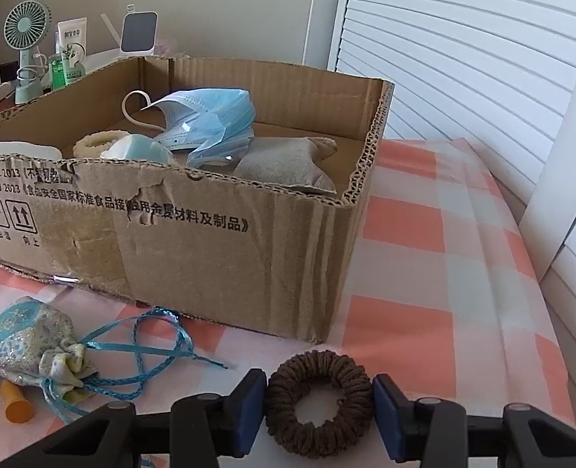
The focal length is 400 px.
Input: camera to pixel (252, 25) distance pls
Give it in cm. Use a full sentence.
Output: From where the picture was taken, pixel (252, 25) is about 89.1 cm away.
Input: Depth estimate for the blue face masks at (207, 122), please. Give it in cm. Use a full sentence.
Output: The blue face masks at (207, 122) have a depth from the camera of 25.3 cm.
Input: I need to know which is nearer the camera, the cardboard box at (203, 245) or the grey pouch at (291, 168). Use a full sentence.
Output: Of the cardboard box at (203, 245) and the grey pouch at (291, 168), the one in front from the camera's view is the cardboard box.
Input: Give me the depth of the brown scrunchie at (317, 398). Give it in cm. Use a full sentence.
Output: The range from the camera to the brown scrunchie at (317, 398) is 14.3 cm.
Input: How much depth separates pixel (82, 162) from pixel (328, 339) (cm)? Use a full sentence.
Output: The distance from the camera to pixel (328, 339) exceeds that to pixel (82, 162) by 3.4 cm.
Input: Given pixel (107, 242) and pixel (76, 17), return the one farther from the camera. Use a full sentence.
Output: Between pixel (107, 242) and pixel (76, 17), the object deeper in the scene is pixel (76, 17).
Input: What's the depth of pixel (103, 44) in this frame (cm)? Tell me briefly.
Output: Pixel (103, 44) is at a depth of 83.0 cm.
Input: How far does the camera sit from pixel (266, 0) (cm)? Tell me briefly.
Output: The range from the camera to pixel (266, 0) is 85.7 cm.
